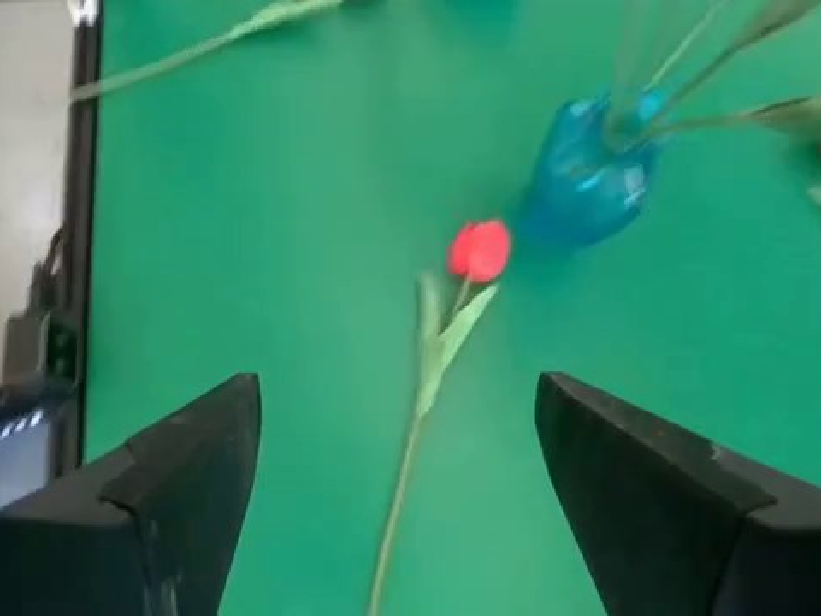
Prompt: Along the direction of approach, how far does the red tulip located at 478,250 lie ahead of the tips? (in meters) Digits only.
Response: 0.295

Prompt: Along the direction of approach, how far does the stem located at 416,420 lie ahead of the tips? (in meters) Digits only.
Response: 0.236

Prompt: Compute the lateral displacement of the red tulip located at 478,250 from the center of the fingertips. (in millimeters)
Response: right: 82

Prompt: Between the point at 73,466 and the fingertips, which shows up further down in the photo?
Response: the point at 73,466

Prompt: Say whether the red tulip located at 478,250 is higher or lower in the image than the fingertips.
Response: higher

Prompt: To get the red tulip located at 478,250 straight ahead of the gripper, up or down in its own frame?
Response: down

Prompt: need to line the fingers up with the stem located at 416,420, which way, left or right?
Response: right

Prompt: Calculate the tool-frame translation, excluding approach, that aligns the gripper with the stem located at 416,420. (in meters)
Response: right: 0.035, down: 0.154

